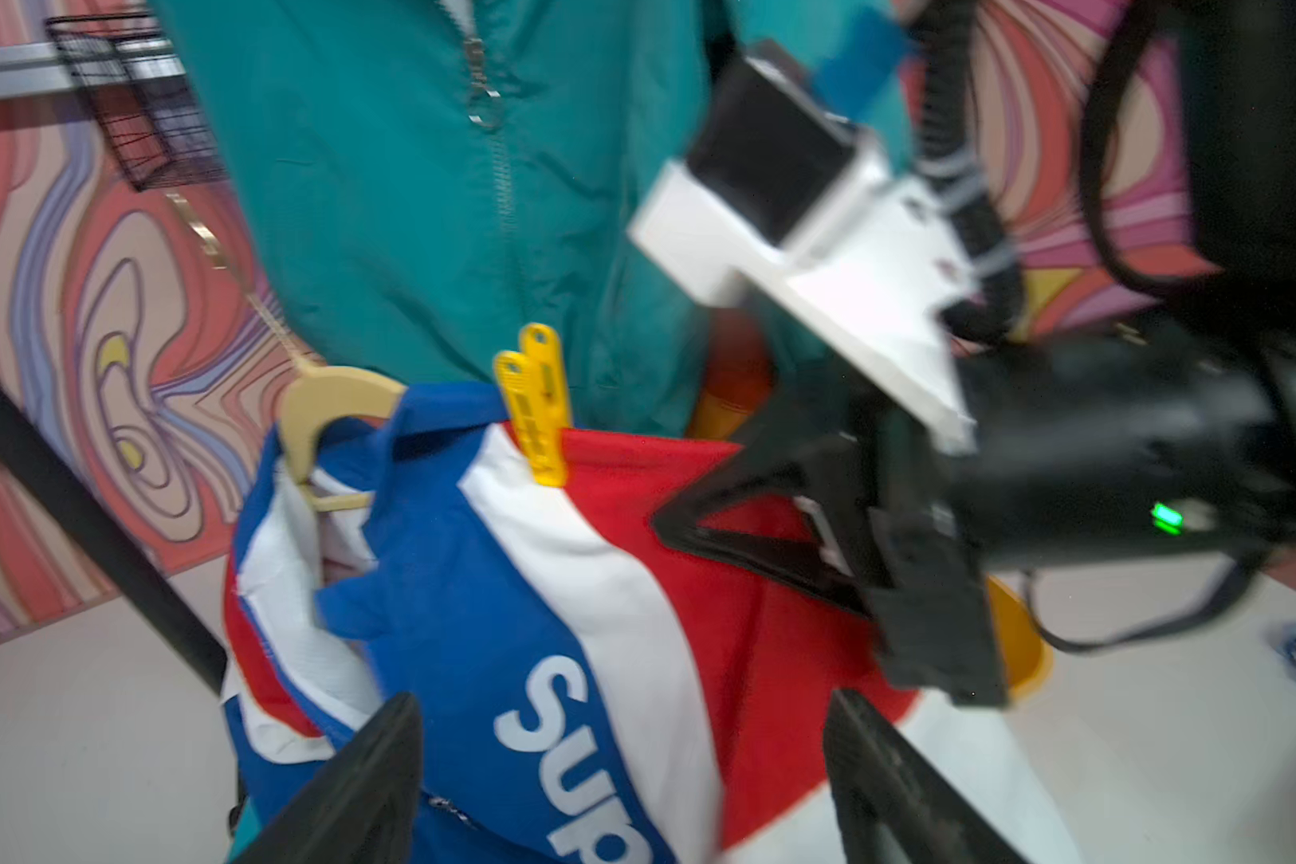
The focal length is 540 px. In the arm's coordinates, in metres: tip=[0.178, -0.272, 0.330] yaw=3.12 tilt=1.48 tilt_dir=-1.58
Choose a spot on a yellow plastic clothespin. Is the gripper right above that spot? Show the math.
Yellow plastic clothespin: at (536, 414)
Spot straight below the gripper: below the image
Error right in the image ~ -0.031 m
Error up in the image ~ 0.111 m
Image right, in the arm's axes = (cos(yaw), sin(yaw)) = (cos(3.12), sin(3.12)) = (-1.000, 0.022)
Image up, in the arm's axes = (-sin(yaw), cos(yaw)) = (-0.022, -1.000)
Move = error right * image right + error up * image up = -0.031 * (-1.000, 0.022) + 0.111 * (-0.022, -1.000) = (0.029, -0.112) m
Target = tip + move = (0.178, -0.272) + (0.029, -0.112) = (0.207, -0.384) m
Distance to move = sqrt(0.029**2 + (-0.112)**2) = 0.116 m
Lined up (within 0.02 m)? 0.116 >= 0.02, so no
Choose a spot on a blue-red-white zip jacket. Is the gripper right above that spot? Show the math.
Blue-red-white zip jacket: at (432, 611)
Spot straight below the gripper: below the image
Error right in the image ~ -0.083 m
Error up in the image ~ 0.094 m
Image right, in the arm's axes = (cos(yaw), sin(yaw)) = (cos(3.12), sin(3.12)) = (-1.000, 0.022)
Image up, in the arm's axes = (-sin(yaw), cos(yaw)) = (-0.022, -1.000)
Move = error right * image right + error up * image up = -0.083 * (-1.000, 0.022) + 0.094 * (-0.022, -1.000) = (0.081, -0.096) m
Target = tip + move = (0.178, -0.272) + (0.081, -0.096) = (0.259, -0.368) m
Distance to move = sqrt(0.081**2 + (-0.096)**2) = 0.126 m
Lined up (within 0.02 m)? 0.126 >= 0.02, so no
